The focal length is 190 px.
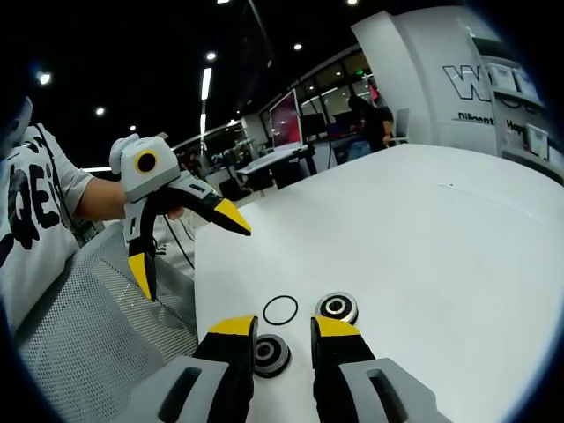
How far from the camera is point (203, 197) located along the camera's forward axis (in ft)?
0.638

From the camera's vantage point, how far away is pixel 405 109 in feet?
4.855

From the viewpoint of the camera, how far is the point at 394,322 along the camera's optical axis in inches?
5.56

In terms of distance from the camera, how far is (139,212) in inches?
6.61

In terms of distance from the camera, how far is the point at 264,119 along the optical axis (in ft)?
14.901

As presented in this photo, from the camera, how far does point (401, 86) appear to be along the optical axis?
1.477m

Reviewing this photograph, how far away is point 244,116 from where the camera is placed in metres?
4.366

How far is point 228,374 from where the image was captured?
48mm

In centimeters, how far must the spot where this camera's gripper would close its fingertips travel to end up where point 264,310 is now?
9.9

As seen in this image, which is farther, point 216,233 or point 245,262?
point 216,233

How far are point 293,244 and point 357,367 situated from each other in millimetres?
276

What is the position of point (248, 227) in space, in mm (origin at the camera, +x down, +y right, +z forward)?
(4, -36, 186)

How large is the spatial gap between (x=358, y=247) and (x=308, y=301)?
0.115 m

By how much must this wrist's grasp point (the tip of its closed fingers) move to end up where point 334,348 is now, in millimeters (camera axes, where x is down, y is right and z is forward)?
(-7, 18, -60)

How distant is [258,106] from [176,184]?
4999mm

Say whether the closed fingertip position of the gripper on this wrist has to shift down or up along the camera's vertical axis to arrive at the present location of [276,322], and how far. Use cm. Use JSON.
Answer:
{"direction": "down", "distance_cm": 5.0}

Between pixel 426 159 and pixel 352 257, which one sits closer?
pixel 352 257

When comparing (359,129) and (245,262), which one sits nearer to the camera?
(245,262)

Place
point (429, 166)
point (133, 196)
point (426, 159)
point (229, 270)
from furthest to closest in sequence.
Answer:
point (426, 159), point (429, 166), point (229, 270), point (133, 196)

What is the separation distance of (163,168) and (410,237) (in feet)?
1.144

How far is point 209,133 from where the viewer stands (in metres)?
4.205

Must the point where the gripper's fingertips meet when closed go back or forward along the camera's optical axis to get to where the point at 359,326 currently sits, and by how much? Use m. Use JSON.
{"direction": "forward", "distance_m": 0.028}

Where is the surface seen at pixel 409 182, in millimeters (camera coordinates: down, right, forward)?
(-106, 328, 402)

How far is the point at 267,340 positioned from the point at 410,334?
0.449 feet

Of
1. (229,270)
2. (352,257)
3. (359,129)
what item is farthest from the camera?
(359,129)

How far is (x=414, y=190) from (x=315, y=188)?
0.295m

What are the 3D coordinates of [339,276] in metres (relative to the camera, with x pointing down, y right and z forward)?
(0.067, 0.071, 0.224)
